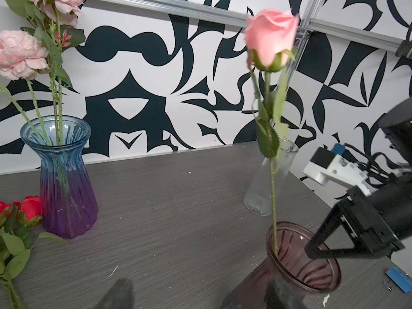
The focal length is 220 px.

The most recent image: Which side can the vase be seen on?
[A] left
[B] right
[A]
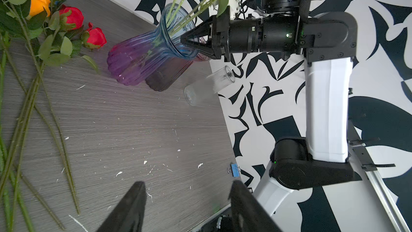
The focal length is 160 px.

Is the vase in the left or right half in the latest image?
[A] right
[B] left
[B]
